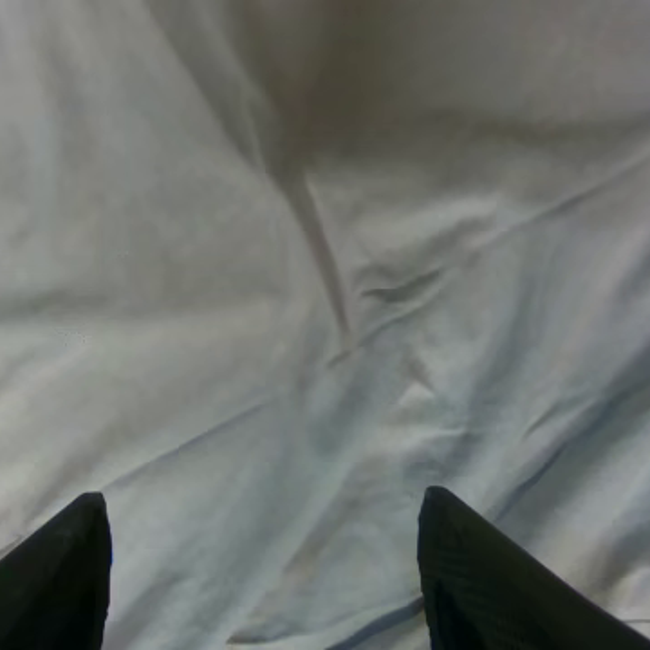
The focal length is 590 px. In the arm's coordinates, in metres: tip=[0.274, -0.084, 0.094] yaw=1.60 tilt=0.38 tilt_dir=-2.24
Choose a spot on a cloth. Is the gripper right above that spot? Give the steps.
Cloth: pixel (251, 262)
Where the gripper would land: (357, 370)
Gap right in the picture ≈ -0.037 m
Gap up in the picture ≈ 0.035 m
Picture right, in the arm's axes = (cos(yaw), sin(yaw)) = (cos(1.60), sin(1.60)) = (-0.029, 1.000)
Picture up, in the arm's axes = (-sin(yaw), cos(yaw)) = (-1.000, -0.029)
Move = gap right × picture right + gap up × picture up = -0.037 × (-0.029, 1.000) + 0.035 × (-1.000, -0.029) = (-0.034, -0.038) m
New position = tip + move = (0.274, -0.084) + (-0.034, -0.038) = (0.240, -0.122) m
Distance to move = √((-0.034)² + (-0.038)²) = 0.051 m
Lined up (within 0.02 m)? 0.051 ≥ 0.02, so no
